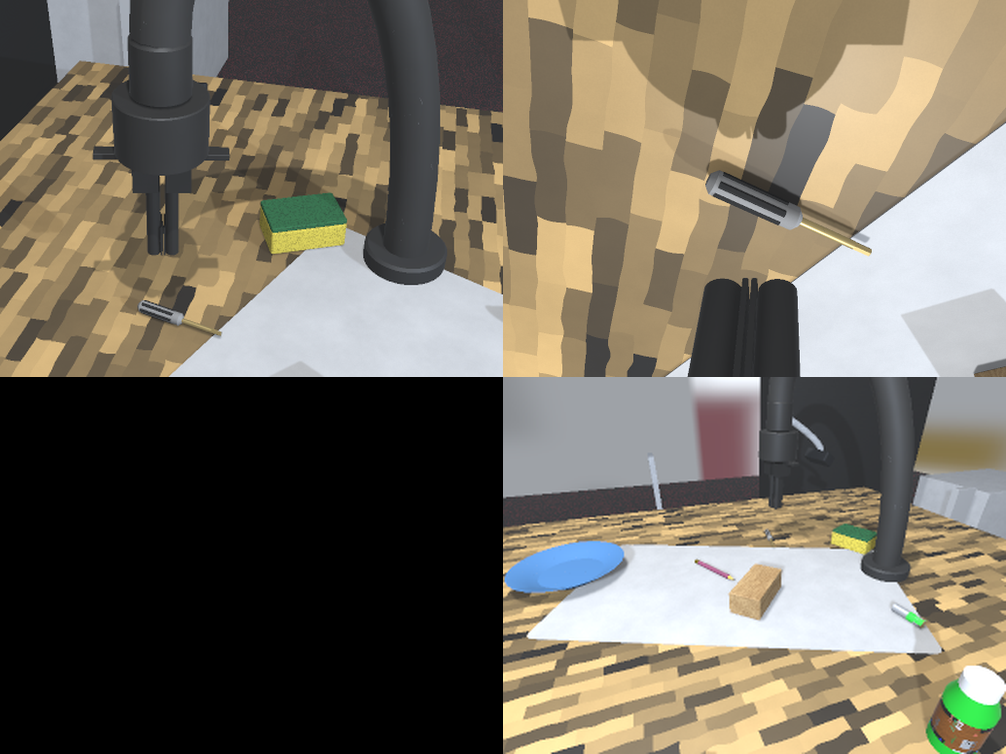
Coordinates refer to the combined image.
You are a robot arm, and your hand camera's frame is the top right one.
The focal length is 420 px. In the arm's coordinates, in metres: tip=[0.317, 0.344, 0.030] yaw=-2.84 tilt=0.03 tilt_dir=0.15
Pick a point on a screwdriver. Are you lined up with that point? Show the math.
Screwdriver: pixel (770, 207)
Spot straight below the gripper: (766, 166)
Offset right in the picture: about 0.003 m
Offset up in the picture: about -0.014 m
Picture right, in the arm's axes = (cos(yaw), sin(yaw)) = (cos(-2.84), sin(-2.84)) = (-0.955, -0.297)
Picture up, in the arm's axes = (-sin(yaw), cos(yaw)) = (0.297, -0.955)
Move = offset right * picture right + offset up * picture up = 0.003 * (-0.955, -0.297) + (-0.014) * (0.297, -0.955) = (-0.007, 0.012) m
Goal = tip + move = (0.317, 0.344) + (-0.007, 0.012) = (0.310, 0.356) m
Distance to move = sqrt((-0.007)^2 + 0.012^2) = 0.014 m
Lined up (within 0.02 m)? 0.014 < 0.02, so yes
